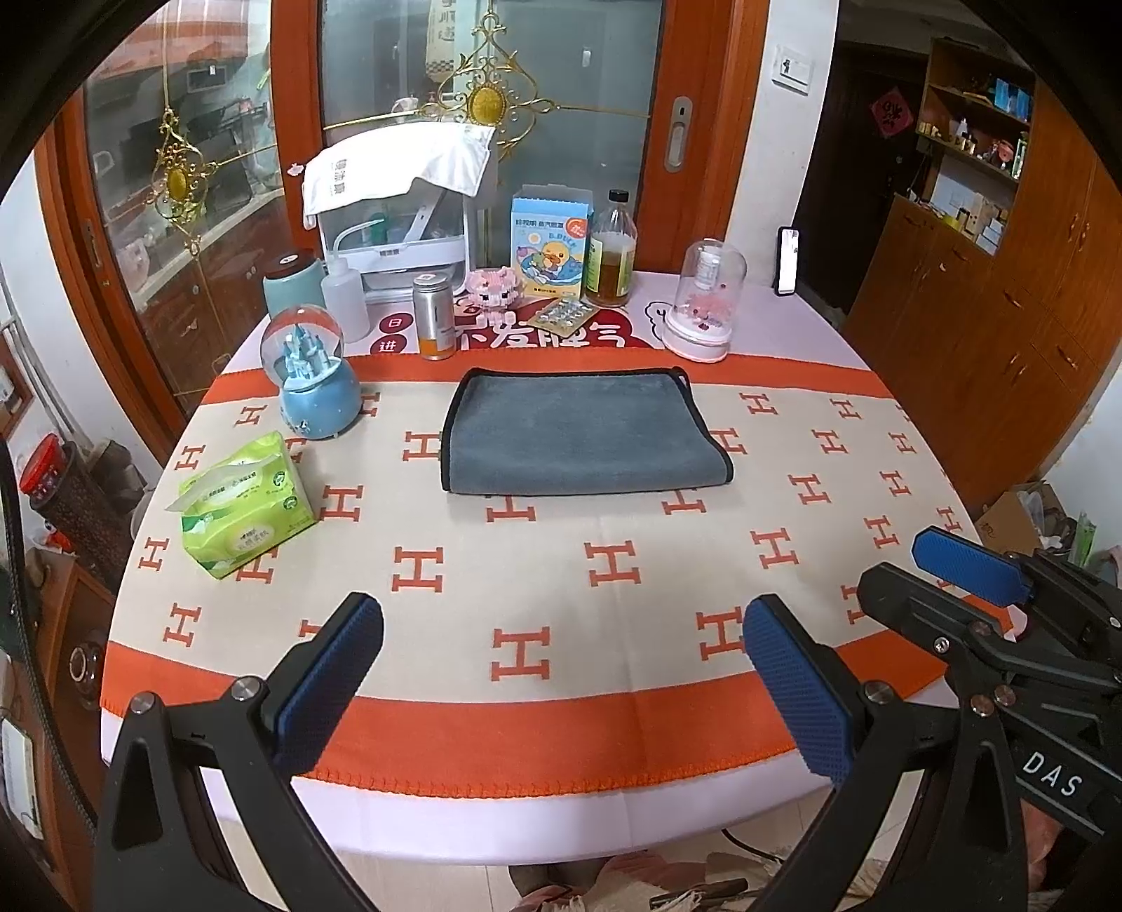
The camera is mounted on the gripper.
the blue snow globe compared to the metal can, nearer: The blue snow globe.
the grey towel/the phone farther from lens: The phone.
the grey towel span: 29.6 cm.
